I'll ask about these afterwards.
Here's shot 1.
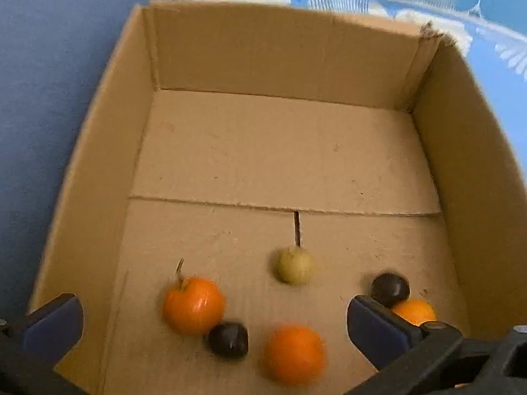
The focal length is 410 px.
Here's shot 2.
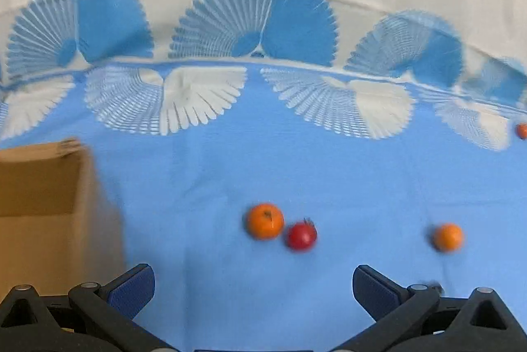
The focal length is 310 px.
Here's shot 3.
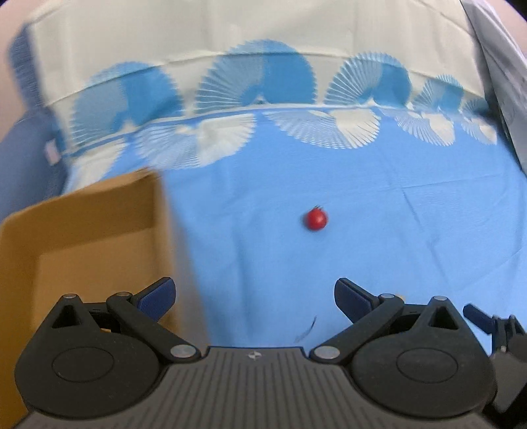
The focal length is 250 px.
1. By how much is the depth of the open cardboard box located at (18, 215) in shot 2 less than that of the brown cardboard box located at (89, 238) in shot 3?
0.040 m.
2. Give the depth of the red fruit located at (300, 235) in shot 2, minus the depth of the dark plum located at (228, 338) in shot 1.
0.070 m.
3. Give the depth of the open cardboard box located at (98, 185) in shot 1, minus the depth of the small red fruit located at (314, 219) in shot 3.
-0.091 m.
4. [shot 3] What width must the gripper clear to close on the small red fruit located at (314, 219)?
0.036 m.
